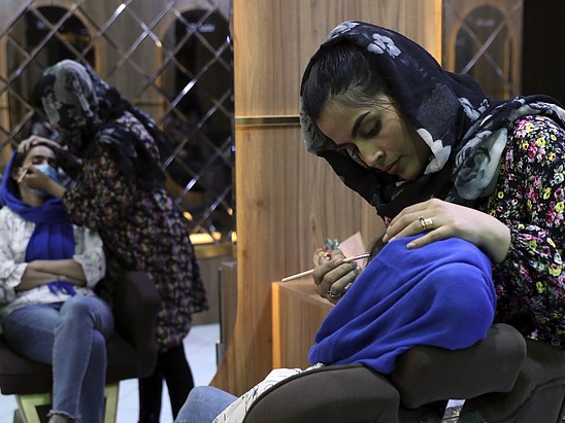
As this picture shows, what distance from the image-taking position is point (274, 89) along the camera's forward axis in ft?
8.78

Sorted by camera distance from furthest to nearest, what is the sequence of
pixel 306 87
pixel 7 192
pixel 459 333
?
pixel 7 192, pixel 306 87, pixel 459 333

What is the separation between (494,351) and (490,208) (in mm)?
367

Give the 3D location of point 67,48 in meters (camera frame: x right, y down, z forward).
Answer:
(-0.62, -0.47, 2.41)

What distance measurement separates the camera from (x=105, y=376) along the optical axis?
2.54 metres

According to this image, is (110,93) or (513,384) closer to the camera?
(513,384)

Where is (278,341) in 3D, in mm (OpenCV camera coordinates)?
(-12, 426, 2777)

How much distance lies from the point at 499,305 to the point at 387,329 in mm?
301

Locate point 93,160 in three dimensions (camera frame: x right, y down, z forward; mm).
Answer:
(-559, -152, 2478)

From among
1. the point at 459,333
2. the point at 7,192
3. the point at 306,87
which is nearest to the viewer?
the point at 459,333

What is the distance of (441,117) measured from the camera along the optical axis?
59.0 inches

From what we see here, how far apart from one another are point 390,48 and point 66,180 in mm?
1287

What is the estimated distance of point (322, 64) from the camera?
5.05ft

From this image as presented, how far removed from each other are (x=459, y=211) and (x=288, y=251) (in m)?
1.52

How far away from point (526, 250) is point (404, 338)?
0.84 feet

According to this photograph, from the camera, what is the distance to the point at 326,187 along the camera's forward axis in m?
2.79

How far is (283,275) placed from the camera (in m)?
2.78

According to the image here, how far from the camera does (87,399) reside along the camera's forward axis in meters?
2.51

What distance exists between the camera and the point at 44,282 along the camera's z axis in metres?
2.45

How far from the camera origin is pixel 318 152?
1.73 meters

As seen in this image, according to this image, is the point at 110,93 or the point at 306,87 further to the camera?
the point at 110,93

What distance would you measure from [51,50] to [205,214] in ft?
2.21

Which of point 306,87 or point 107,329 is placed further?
point 107,329
